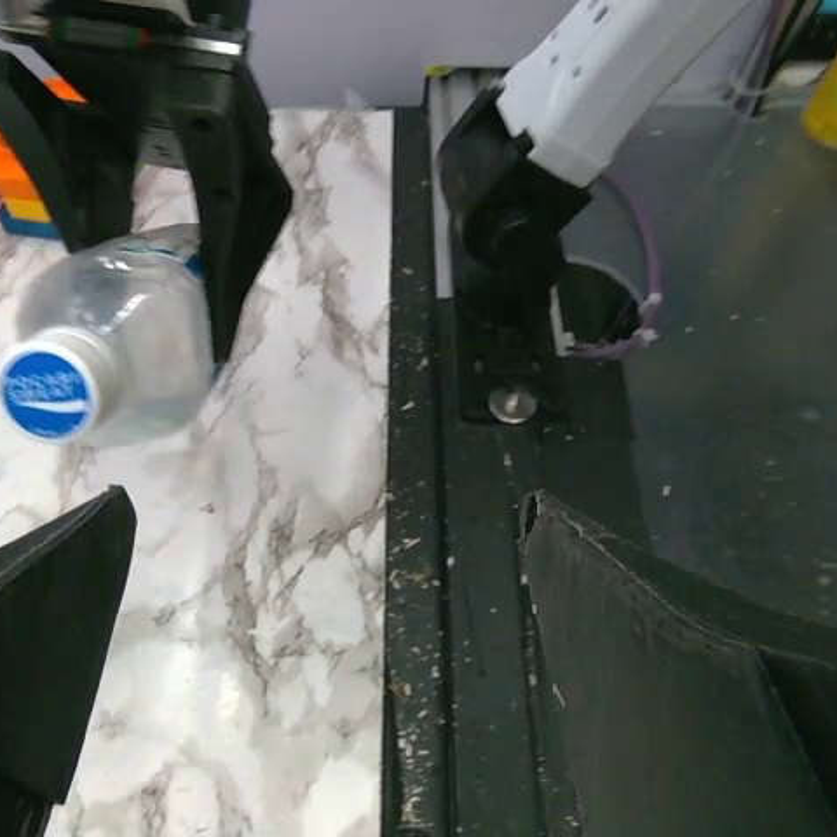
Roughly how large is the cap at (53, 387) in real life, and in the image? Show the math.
Actual span ≈ 3.2 cm
Endpoints: (7, 413), (111, 357)
Span in the image = √((111 - 7)² + (413 - 357)²) = 118 px
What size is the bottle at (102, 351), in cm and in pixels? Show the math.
Actual span ≈ 6.6 cm
Endpoints: (90, 250), (115, 446)
Span in the image = √((115 - 90)² + (446 - 250)²) = 198 px
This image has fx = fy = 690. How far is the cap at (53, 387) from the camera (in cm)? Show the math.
Distance = focal length × actual span / span in the image = 690 × 3.2 / 118 = 18.7 cm
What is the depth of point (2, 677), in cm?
9.5
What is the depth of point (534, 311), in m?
0.463
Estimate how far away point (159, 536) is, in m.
0.411
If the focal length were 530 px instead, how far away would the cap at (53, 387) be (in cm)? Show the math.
Distance = focal length × actual span / span in the image = 530 × 3.2 / 118 = 14.4 cm
